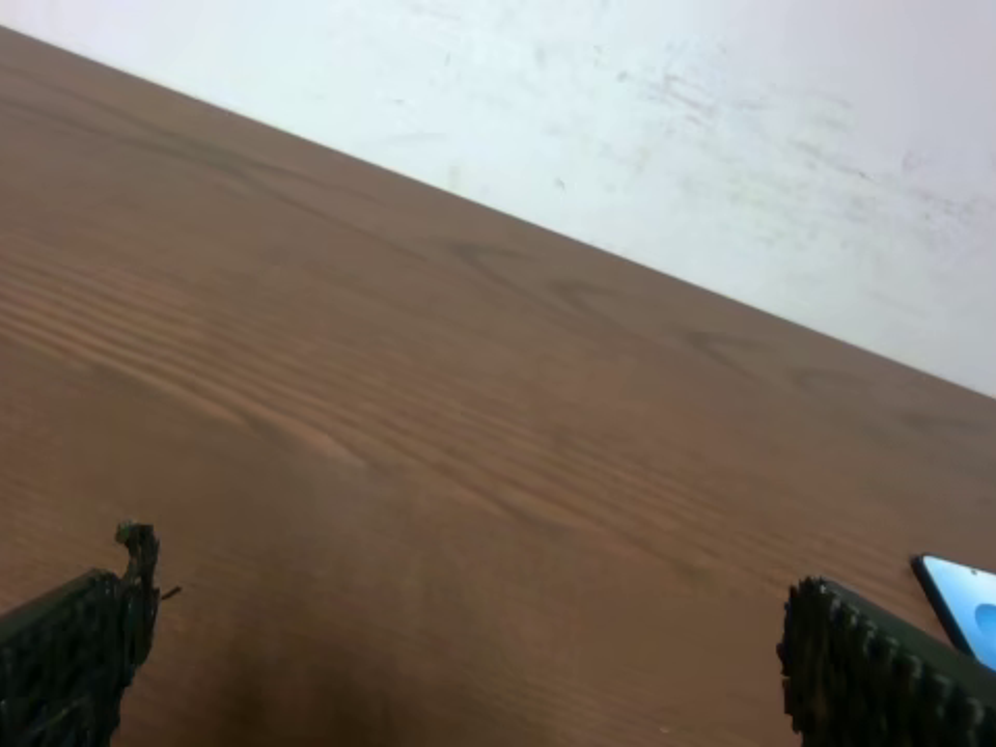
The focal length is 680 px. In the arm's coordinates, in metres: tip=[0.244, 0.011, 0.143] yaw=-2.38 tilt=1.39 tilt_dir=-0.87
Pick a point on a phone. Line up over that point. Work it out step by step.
Phone: pixel (992, 619)
Spot straight below the gripper: below the image
Offset right in the image ≈ 0.349 m
Offset up in the image ≈ 0.155 m
Image right, in the arm's axes = (cos(yaw), sin(yaw)) = (cos(-2.38), sin(-2.38)) = (-0.724, -0.690)
Image up, in the arm's axes = (-sin(yaw), cos(yaw)) = (0.690, -0.724)
Move = offset right × image right + offset up × image up = 0.349 × (-0.724, -0.690) + 0.155 × (0.690, -0.724) = (-0.146, -0.353) m
Target = tip + move = (0.244, 0.011) + (-0.146, -0.353) = (0.098, -0.342) m
Length of the move = √((-0.146)² + (-0.353)²) = 0.382 m
Lined up to begin with (within 0.02 m)? 0.382 ≥ 0.02, so no
